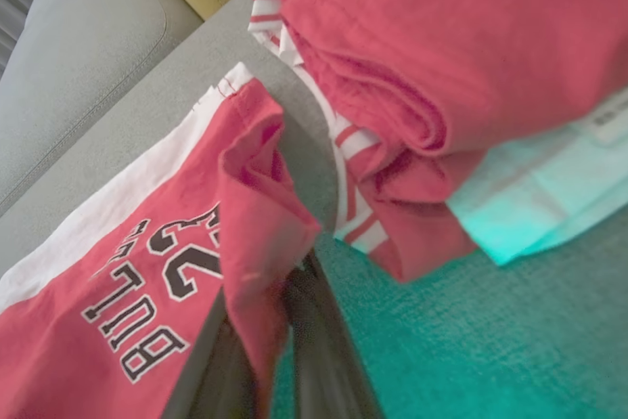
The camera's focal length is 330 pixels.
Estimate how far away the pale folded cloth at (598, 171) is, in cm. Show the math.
Real span ≈ 2.6 cm
Endpoints: (574, 122), (618, 209)
Span in the image = √((618 − 574)² + (209 − 122)²) = 97 px
Depth = focal length × real span ÷ span in the image = 330 × 2.6 ÷ 97 = 8.8 cm
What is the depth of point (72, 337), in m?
0.119
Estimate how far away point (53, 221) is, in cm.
24.3
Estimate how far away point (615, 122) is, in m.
0.086
